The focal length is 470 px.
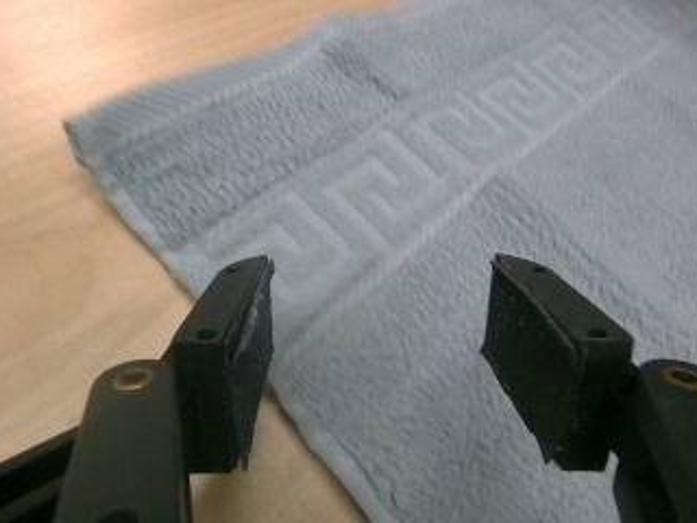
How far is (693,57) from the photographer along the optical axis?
0.27 meters

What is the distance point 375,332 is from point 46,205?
10.3 cm

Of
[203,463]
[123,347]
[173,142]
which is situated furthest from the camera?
[173,142]

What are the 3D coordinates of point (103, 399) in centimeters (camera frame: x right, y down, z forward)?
(-3.2, 1.8, 6.1)

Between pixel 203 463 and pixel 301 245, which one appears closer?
pixel 203 463

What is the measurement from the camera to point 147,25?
0.18 m

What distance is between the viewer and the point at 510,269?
94 millimetres

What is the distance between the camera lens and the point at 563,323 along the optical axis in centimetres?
7.5

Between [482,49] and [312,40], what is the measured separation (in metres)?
0.09

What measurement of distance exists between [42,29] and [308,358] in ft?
0.51

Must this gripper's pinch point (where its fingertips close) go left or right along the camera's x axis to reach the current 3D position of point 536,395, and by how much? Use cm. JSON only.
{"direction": "right", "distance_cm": 2.6}

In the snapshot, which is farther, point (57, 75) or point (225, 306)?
point (57, 75)

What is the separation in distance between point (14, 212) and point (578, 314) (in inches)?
5.71

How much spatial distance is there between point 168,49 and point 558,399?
17.9 cm

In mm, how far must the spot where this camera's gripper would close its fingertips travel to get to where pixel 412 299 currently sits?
39

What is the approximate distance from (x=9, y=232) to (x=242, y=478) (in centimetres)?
9.3

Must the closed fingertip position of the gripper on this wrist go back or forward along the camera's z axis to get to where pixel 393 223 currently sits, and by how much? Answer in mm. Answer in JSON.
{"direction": "forward", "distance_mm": 50}

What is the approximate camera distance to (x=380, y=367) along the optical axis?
0.446ft

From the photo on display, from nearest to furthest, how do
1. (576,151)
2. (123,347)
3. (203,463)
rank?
(203,463)
(123,347)
(576,151)

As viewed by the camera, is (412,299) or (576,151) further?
(576,151)

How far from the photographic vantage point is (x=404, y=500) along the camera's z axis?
0.12 m

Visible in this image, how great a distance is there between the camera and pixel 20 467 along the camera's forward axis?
0.196 feet

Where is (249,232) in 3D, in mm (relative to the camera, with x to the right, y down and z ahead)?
(-31, -9, 147)

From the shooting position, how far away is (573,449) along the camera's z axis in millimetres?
74

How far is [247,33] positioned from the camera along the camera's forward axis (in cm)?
19.5

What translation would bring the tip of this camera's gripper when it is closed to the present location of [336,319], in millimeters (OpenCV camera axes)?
(-10, 10, 26)

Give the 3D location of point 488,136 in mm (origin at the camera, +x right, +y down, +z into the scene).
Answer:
(58, -52, 198)
